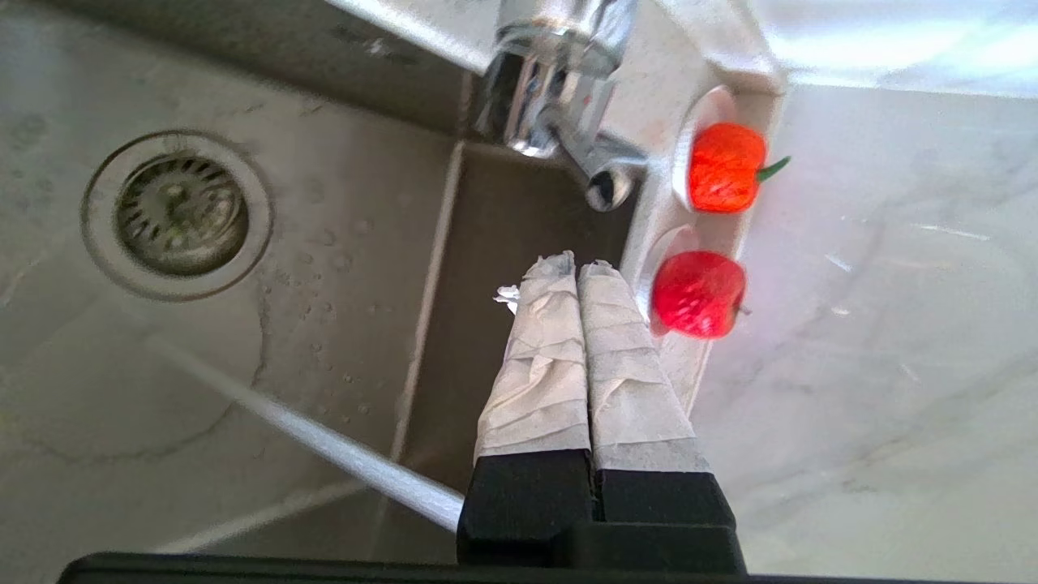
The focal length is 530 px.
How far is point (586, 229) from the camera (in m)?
0.482
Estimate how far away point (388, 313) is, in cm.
55.5
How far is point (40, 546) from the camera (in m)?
0.360
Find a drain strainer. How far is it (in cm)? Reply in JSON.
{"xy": [174, 201], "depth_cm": 37.4}
